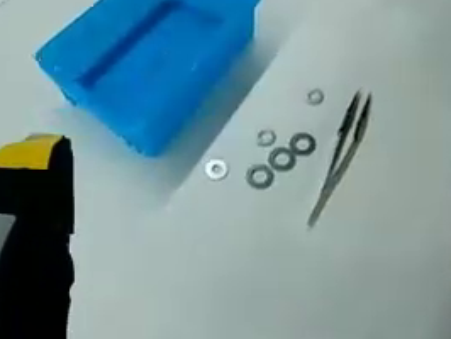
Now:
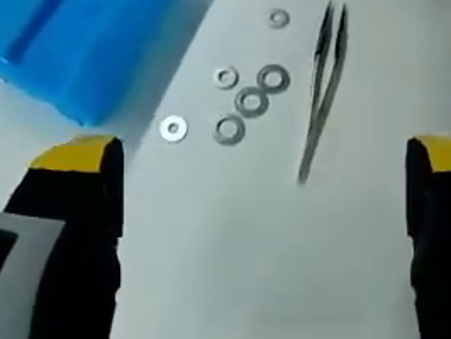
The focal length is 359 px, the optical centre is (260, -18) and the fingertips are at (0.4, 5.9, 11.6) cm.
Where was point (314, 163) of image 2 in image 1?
[322, 214]
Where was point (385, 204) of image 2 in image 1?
[373, 255]
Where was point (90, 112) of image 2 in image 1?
[151, 145]
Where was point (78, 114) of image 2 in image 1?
[141, 145]
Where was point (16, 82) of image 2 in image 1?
[85, 106]
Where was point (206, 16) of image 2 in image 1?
[256, 83]
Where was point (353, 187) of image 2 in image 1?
[350, 237]
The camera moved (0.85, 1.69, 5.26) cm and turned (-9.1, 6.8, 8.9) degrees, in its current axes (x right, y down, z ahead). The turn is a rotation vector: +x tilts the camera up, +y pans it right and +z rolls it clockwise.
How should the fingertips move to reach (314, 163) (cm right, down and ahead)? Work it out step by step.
Match in image 1: (322, 214)
Lens distortion: too large to triangulate
Depth by eye ≈ 17.2 cm
Right of the camera ≈ 2.8 cm
Down from the camera ≈ 9.6 cm
Offset = (right, down, depth) - fingertips = (2.8, 9.6, 17.2) - (0.4, 5.9, 11.6) = (2.4, 3.7, 5.6) cm
Would the fingertips close on that exact spot? no
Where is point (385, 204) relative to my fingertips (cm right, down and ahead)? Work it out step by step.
Match in image 1: (373, 255)
Lens distortion: too large to triangulate
Depth by eye ≈ 15.2 cm
Right of the camera ≈ 6.5 cm
Down from the camera ≈ 11.5 cm
Offset = (right, down, depth) - fingertips = (6.5, 11.5, 15.2) - (0.4, 5.9, 11.6) = (6.1, 5.6, 3.6) cm
Would the fingertips close on that exact spot? no
